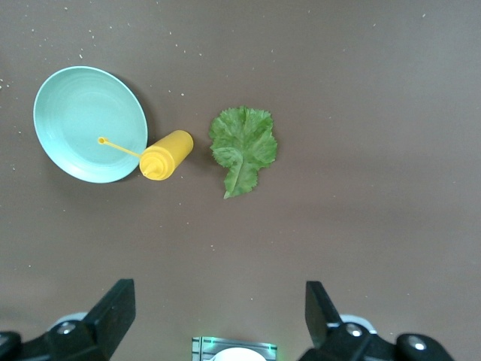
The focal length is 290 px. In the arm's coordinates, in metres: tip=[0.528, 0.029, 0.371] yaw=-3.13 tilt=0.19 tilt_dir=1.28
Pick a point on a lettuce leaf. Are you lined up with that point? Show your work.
Lettuce leaf: at (244, 144)
Spot straight below the gripper: (246, 154)
Offset right in the picture ≈ -0.002 m
Offset up in the picture ≈ 0.017 m
Picture right, in the arm's axes = (cos(yaw), sin(yaw)) = (cos(-3.13), sin(-3.13)) = (-1.000, -0.012)
Picture up, in the arm's axes = (-sin(yaw), cos(yaw)) = (0.012, -1.000)
Move = offset right × picture right + offset up × picture up = -0.002 × (-1.000, -0.012) + 0.017 × (0.012, -1.000) = (0.002, -0.017) m
Target = tip + move = (0.528, 0.029) + (0.002, -0.017) = (0.530, 0.012) m
Length of the move = √(0.002² + (-0.017)²) = 0.017 m
Lined up (within 0.02 m)? 0.017 < 0.02, so yes
